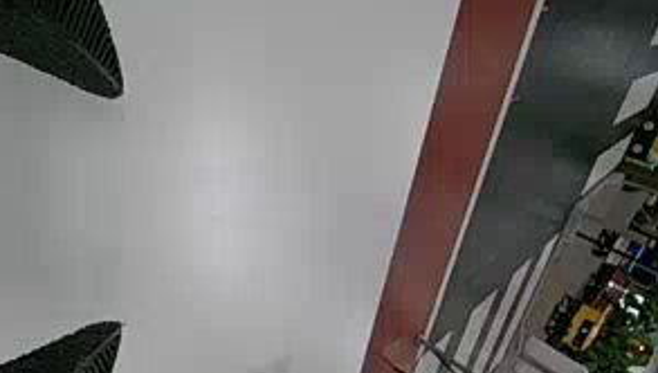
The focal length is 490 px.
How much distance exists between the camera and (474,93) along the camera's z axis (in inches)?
103.43

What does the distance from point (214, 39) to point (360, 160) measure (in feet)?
0.627

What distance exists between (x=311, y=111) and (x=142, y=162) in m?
0.131

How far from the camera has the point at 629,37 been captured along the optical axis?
15.444 ft

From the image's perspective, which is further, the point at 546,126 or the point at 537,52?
the point at 546,126

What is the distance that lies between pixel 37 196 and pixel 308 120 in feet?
0.608

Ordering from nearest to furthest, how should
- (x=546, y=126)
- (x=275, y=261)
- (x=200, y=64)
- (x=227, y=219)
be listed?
(x=200, y=64) → (x=227, y=219) → (x=275, y=261) → (x=546, y=126)

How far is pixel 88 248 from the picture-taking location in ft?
0.848

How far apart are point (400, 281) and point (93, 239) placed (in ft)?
9.173

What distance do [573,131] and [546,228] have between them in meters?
1.375

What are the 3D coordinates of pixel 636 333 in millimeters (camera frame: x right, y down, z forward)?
(6020, 2891, 9565)

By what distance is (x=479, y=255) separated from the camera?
395.6 centimetres

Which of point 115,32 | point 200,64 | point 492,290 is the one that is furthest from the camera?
point 492,290

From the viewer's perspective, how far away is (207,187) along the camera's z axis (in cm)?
30.6

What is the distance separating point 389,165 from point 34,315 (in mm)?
317

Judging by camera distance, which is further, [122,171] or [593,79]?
[593,79]

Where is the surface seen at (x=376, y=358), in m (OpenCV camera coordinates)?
(0.316, 1.162, 3.246)

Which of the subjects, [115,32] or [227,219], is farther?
[227,219]

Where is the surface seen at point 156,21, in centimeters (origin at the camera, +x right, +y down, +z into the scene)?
(-8.4, -8.0, 23.5)

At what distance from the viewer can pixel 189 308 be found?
0.340 m

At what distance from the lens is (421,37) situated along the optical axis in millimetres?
413

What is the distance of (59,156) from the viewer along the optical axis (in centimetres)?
22.6

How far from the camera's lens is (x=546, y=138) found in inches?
158.28
